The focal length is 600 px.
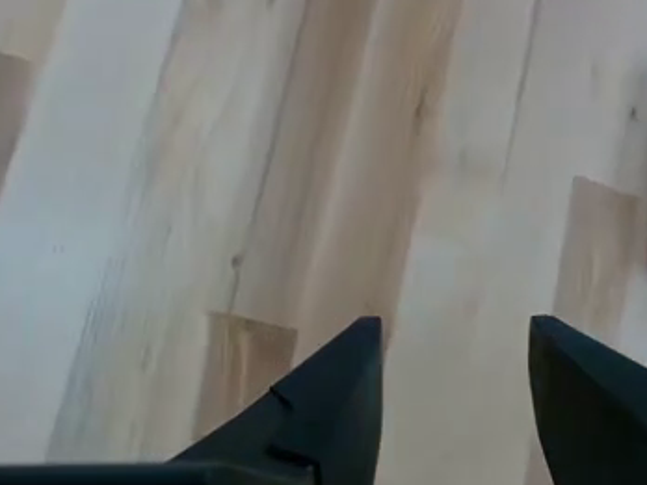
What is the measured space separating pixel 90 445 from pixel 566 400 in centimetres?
22.3

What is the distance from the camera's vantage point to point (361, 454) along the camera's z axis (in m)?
0.081

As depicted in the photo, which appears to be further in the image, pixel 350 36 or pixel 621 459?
pixel 350 36

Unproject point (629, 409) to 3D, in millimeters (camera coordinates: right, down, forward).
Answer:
(35, 19, 66)

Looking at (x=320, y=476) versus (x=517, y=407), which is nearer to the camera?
(x=320, y=476)

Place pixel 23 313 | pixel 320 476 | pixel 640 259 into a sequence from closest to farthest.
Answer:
1. pixel 320 476
2. pixel 23 313
3. pixel 640 259

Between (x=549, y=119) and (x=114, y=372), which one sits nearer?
(x=114, y=372)

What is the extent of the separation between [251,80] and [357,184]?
6.9 cm

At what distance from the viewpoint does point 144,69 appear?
0.909 feet

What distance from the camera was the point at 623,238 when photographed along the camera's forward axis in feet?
1.073

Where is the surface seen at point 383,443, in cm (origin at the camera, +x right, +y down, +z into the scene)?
(2.9, 9.5, 28.3)

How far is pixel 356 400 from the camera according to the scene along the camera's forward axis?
7.5 cm

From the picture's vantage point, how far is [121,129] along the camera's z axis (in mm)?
272

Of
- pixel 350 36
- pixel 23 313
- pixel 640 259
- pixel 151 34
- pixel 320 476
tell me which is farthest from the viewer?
pixel 640 259

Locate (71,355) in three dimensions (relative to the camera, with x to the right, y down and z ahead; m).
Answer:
(-0.101, 0.046, 0.258)

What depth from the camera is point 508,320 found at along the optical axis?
12.02 inches

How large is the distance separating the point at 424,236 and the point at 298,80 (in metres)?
0.098

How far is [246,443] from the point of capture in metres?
0.064

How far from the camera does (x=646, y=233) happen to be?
331 millimetres

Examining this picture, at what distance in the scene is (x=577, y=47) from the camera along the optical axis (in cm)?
33.3

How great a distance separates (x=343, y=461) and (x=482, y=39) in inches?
11.68

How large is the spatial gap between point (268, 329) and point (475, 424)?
11.4 cm
